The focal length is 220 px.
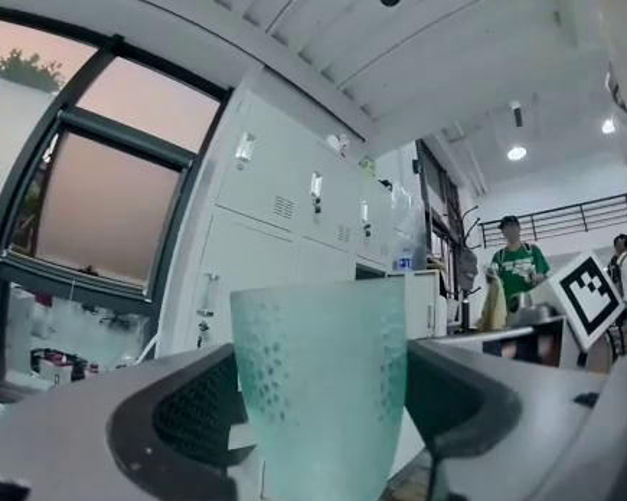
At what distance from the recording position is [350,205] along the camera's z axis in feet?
2.988

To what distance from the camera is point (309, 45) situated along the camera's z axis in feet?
3.958

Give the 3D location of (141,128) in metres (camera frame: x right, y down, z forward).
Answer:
(-1.022, -0.711, 0.979)

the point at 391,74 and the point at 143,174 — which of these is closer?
the point at 143,174

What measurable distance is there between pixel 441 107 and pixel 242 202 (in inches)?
69.72

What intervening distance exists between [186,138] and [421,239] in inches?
65.58

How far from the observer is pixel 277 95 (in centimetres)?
130.3

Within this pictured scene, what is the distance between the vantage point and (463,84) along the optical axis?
1217 mm

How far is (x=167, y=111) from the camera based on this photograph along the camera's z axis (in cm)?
108.7

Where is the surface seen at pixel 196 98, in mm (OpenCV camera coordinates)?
(-827, -1063, 1219)

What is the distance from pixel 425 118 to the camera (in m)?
1.487

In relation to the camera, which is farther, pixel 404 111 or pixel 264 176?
pixel 404 111

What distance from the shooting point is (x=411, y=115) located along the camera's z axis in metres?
1.574

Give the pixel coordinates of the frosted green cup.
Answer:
[319, 399]

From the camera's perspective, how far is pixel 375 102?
5.435ft

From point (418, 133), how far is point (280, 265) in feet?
5.610

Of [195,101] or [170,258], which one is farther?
[195,101]

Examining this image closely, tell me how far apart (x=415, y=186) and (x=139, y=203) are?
284.9 cm
